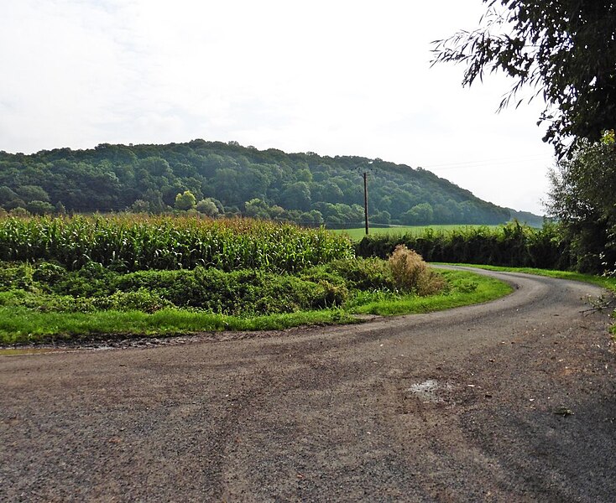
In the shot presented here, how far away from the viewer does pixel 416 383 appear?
5371 mm

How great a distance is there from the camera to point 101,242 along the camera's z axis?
13.8 m

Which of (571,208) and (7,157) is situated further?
(7,157)

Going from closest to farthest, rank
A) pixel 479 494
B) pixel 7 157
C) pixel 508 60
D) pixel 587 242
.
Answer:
pixel 479 494, pixel 508 60, pixel 587 242, pixel 7 157

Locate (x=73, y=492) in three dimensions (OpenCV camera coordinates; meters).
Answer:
(-1.54, 1.59, 2.94)

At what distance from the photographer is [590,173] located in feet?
20.9

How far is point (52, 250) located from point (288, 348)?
10.0m

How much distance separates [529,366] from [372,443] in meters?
3.47

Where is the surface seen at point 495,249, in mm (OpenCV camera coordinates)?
(15079, -169, 35938)

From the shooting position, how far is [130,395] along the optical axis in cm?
472

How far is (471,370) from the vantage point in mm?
5922

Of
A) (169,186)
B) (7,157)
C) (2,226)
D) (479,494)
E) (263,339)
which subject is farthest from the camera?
(169,186)

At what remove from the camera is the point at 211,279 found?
1148 cm

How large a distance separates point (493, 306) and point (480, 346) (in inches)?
229

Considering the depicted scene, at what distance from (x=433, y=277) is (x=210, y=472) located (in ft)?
45.7

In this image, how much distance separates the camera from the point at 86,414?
4.19 metres

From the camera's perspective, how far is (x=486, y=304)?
514 inches

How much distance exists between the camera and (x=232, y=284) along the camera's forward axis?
11.5 m

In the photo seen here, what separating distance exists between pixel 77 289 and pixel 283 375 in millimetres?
7616

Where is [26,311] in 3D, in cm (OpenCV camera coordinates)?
(-554, 118, 879)

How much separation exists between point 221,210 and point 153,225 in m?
29.4

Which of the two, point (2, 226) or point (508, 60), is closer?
point (508, 60)

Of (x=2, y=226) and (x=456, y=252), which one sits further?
(x=456, y=252)
